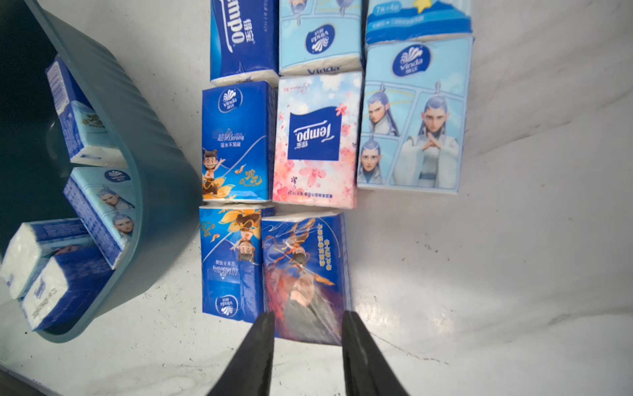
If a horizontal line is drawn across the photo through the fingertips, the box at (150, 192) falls above it.
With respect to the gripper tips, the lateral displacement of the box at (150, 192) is 9.6 centimetres left.
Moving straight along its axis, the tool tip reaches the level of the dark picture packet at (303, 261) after 4.2 centimetres.
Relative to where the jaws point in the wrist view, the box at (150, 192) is 3.1 centimetres up.
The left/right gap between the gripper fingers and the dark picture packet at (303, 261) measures 0.3 centimetres left.
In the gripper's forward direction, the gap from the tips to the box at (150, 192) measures 5.8 centimetres.
